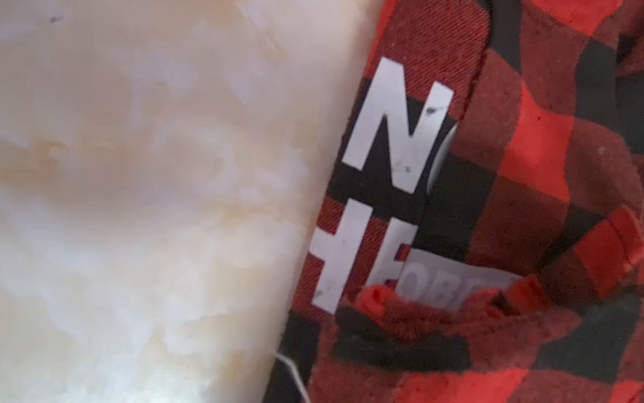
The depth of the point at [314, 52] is 0.143 meters.
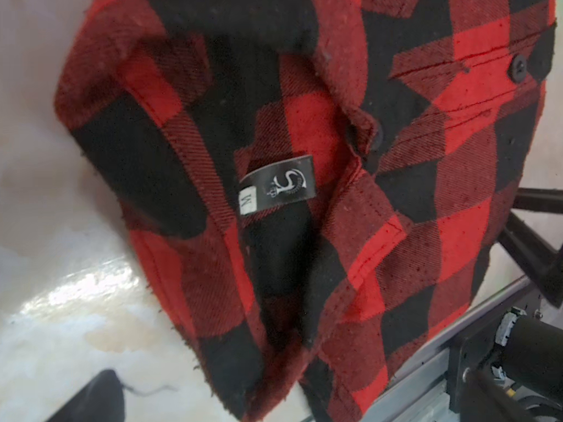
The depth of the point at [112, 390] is 0.094 meters.
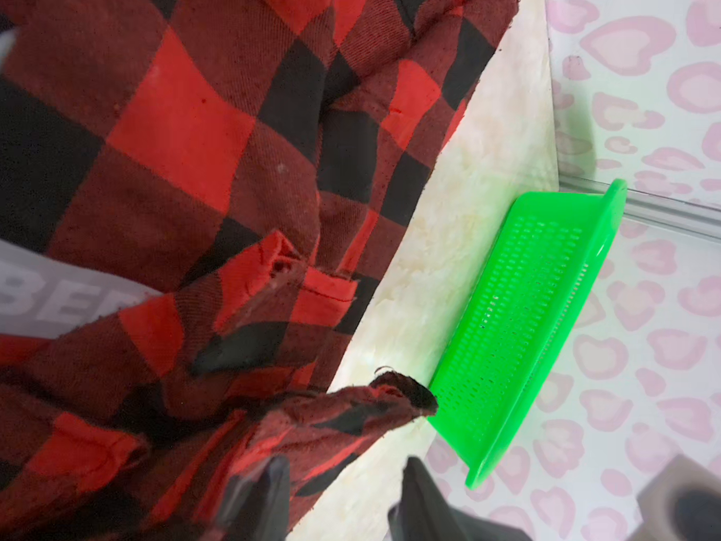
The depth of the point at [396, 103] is 0.185 meters.
